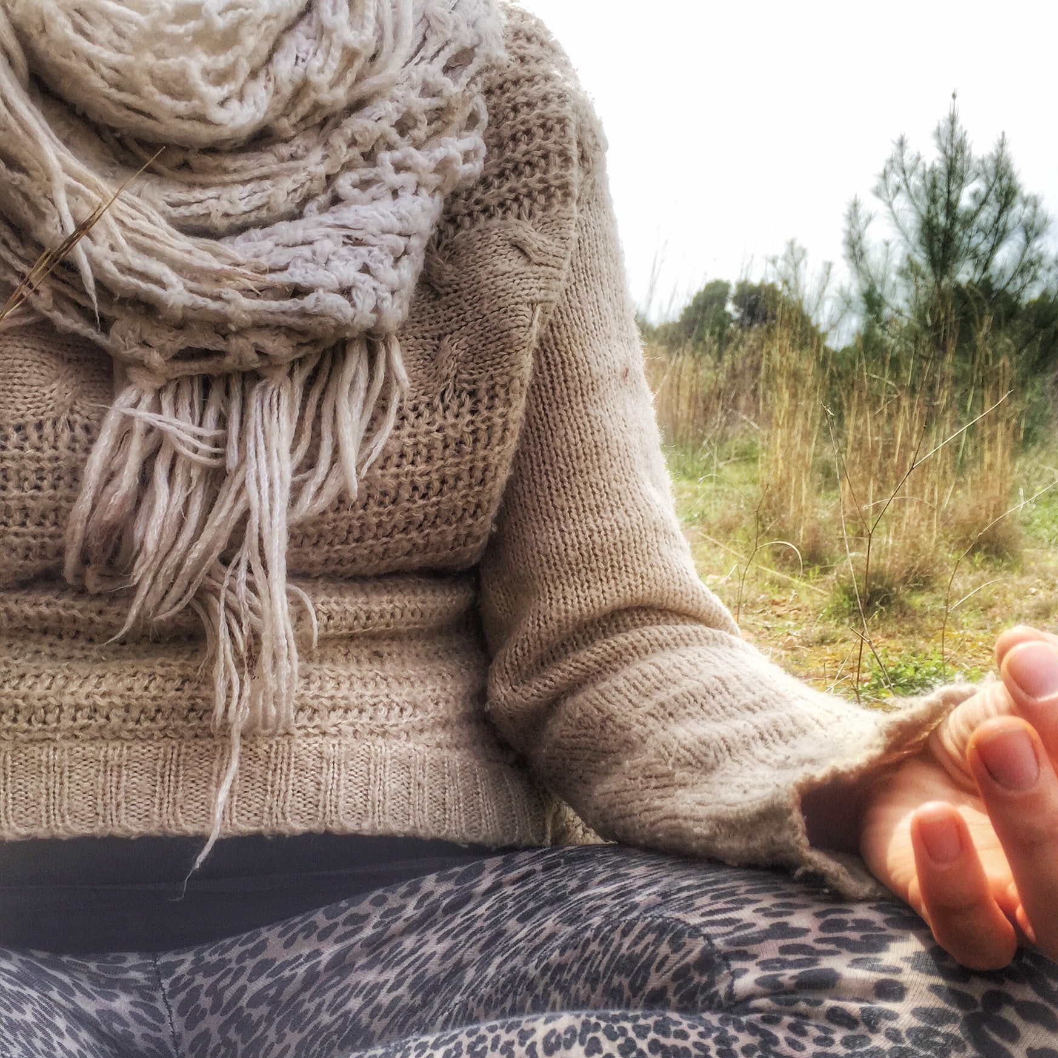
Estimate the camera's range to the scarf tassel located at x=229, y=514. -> 84.4 centimeters.
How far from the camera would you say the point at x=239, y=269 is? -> 84.4 centimeters.
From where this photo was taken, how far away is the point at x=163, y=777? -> 87.8 centimeters.
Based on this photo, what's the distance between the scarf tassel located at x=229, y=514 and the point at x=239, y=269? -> 11.8 centimeters.
